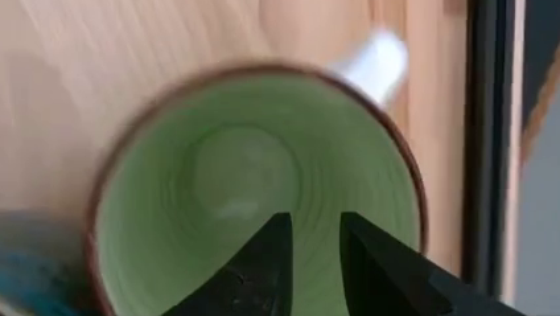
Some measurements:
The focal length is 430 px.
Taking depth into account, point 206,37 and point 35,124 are 88 mm apart.
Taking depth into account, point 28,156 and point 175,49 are 83 mm apart.
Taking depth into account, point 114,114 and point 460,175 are 219 mm apart.
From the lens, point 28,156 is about 196 mm away.
